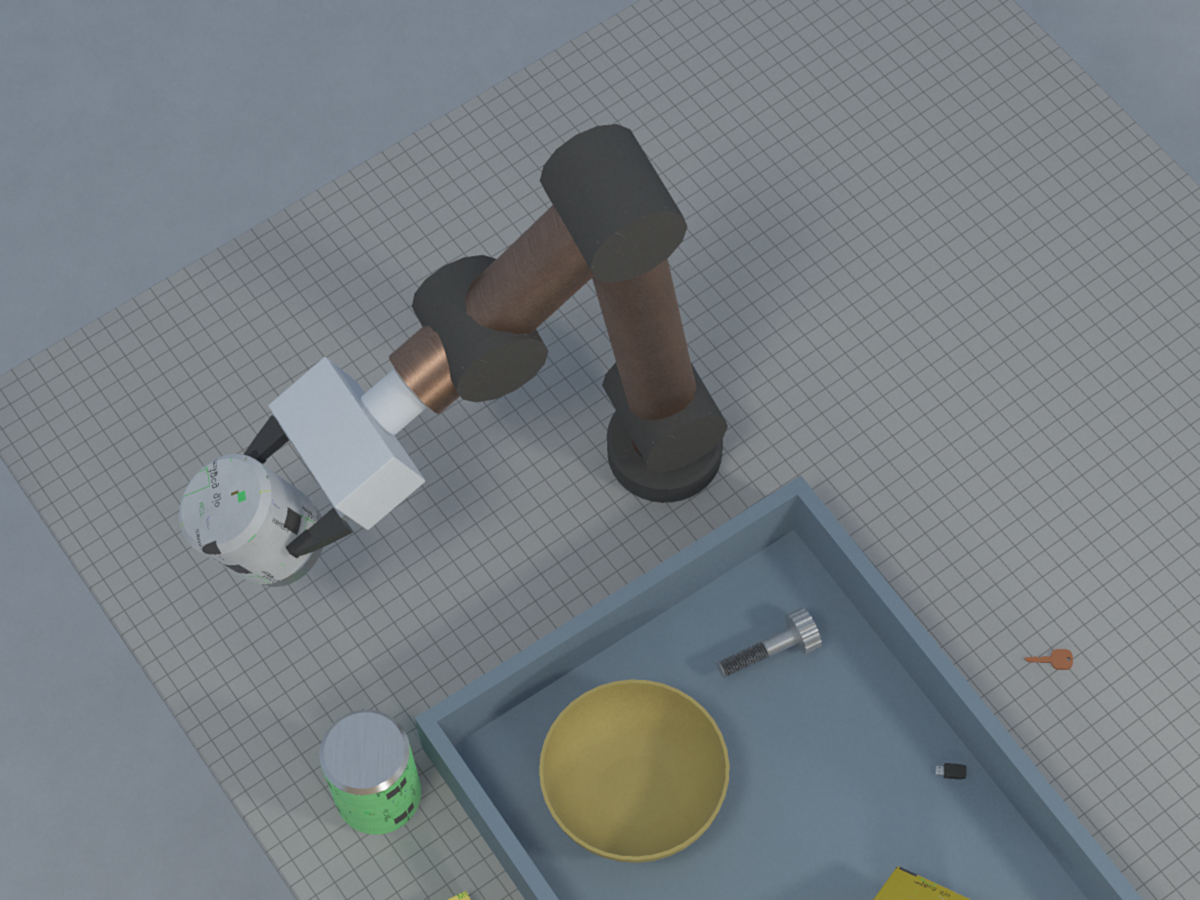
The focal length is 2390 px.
<question>What depth does the camera see the point at (1010,355) at?</question>
<answer>Approximately 2.24 m</answer>
<question>Could you tell me how far apart the bolt @ (783,640) and the point at (718,862) really are?</question>
<answer>Approximately 0.20 m</answer>
<question>Give me the range from the camera to the point at (699,661).</question>
<answer>Approximately 2.10 m</answer>
<question>Is the bolt @ (783,640) less than 4.4 m away from where the picture was taken? Write 1 for yes and 0 for no.</question>
<answer>1</answer>
